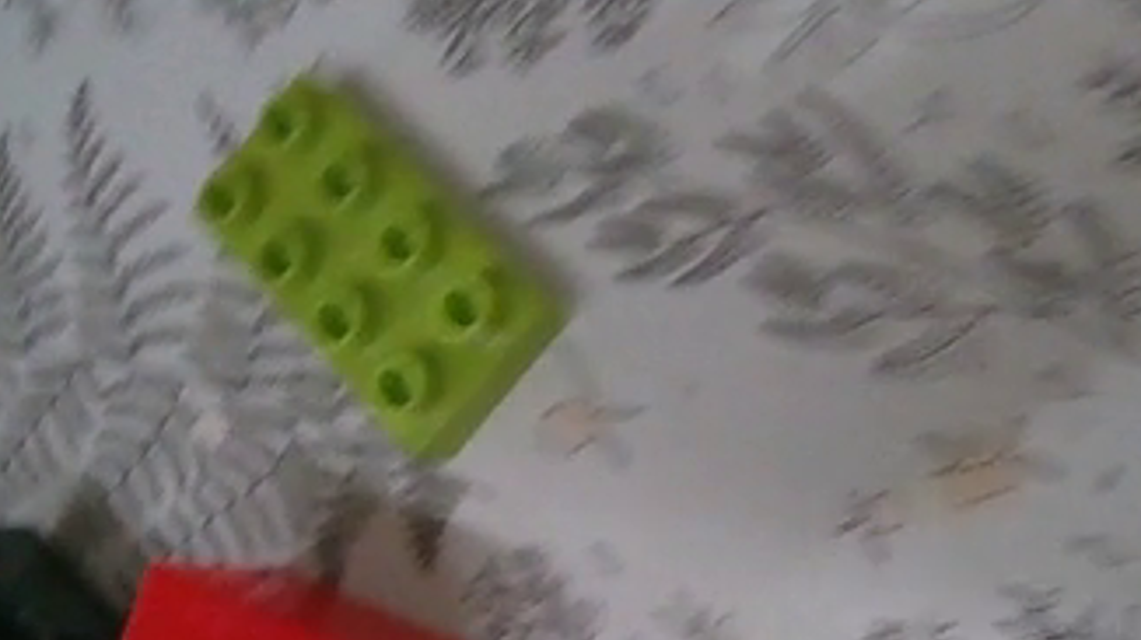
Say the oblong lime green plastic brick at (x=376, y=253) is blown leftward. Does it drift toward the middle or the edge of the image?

the edge

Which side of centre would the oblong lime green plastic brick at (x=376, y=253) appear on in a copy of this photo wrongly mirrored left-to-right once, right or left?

right

